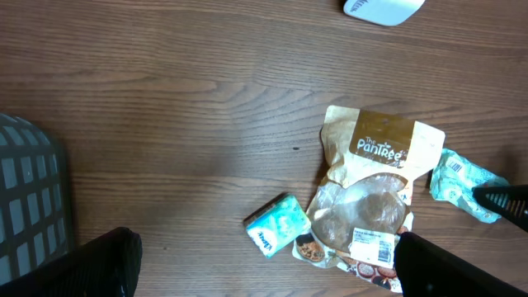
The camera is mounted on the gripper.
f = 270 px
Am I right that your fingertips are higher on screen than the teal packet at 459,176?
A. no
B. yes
A
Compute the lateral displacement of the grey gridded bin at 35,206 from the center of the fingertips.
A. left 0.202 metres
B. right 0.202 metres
A
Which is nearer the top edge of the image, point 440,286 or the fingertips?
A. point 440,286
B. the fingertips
B
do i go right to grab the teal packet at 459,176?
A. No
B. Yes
B
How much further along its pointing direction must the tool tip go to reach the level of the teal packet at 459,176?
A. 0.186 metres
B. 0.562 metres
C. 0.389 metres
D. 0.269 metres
D
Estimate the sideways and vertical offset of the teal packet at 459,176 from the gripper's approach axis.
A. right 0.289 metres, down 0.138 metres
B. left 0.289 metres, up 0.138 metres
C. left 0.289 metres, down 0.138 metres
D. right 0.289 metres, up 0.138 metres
A
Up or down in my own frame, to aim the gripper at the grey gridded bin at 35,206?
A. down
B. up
A
